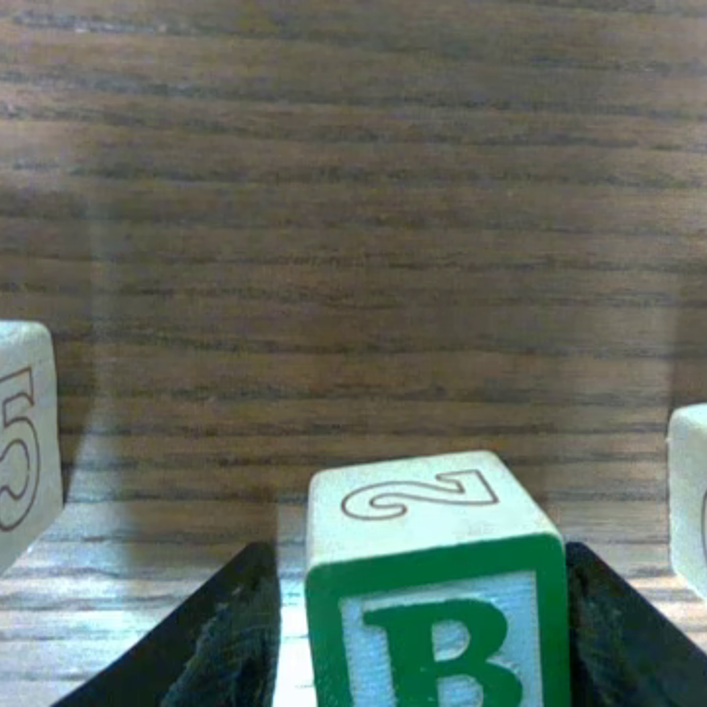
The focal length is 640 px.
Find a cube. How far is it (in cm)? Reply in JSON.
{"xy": [436, 552], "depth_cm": 7.1}
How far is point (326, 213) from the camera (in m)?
0.094
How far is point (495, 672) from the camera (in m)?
0.073
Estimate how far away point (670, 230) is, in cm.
10.1
